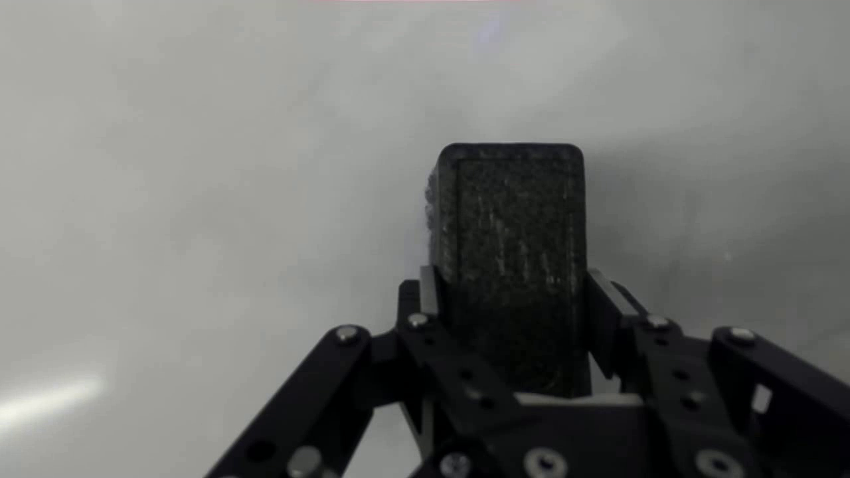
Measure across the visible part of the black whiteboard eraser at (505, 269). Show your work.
Physical size ≈ 5.1 cm
Endpoints: (438, 271), (585, 268)
Apparent size = √((585 - 438)² + (271 - 268)²) = 147 px
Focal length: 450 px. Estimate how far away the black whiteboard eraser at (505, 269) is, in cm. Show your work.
Distance = focal length × physical size / apparent size = 450 × 5.1 / 147 = 15.6 cm
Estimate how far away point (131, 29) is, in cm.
21.5
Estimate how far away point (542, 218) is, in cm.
15.8
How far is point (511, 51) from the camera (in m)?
0.231
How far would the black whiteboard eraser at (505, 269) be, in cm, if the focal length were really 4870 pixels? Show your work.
Distance = focal length × physical size / apparent size = 4870 × 5.1 / 147 = 169.0 cm
